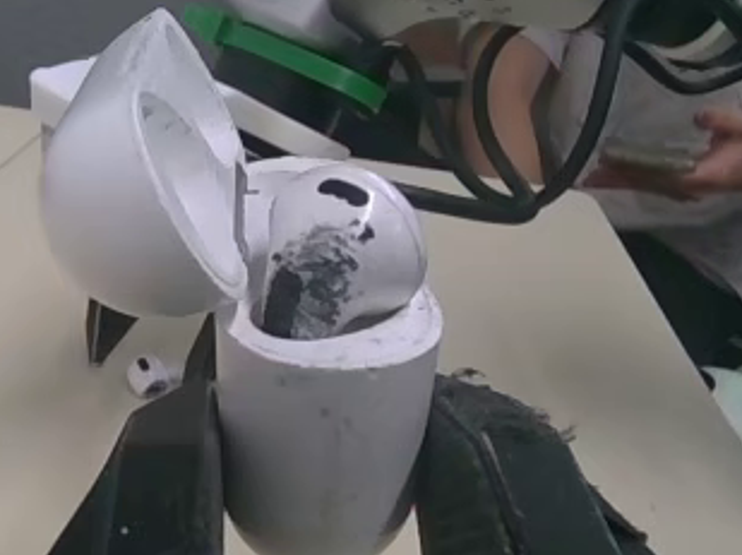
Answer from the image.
Operator: What depth does the camera see the white earbud at (346, 239) at in centimetres? Round it. Write numbers in words.
Robot: Eight centimetres.
